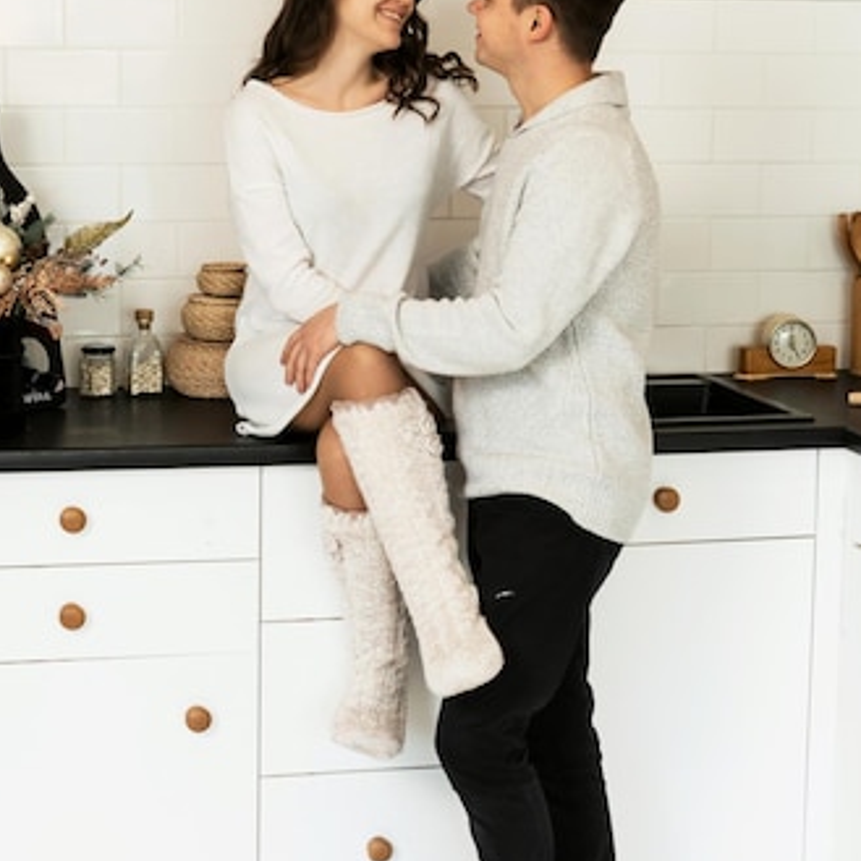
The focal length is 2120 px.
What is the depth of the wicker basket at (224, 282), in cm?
348.6
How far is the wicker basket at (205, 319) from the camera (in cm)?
346.3
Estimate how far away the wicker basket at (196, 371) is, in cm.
346.5
